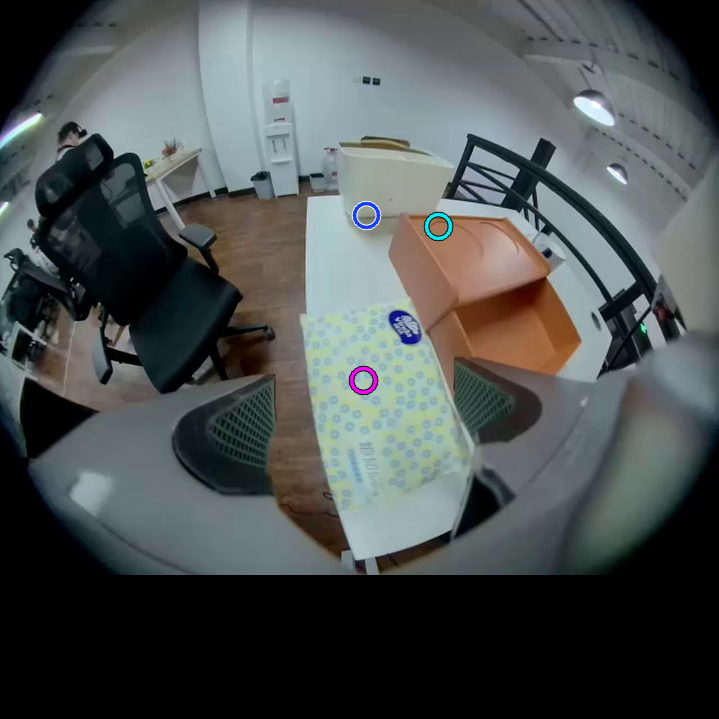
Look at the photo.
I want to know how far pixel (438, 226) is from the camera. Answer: 8.9 inches
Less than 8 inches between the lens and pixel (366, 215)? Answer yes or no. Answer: no
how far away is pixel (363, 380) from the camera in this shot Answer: 6.4 inches
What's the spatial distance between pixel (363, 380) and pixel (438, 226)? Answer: 8.8 inches
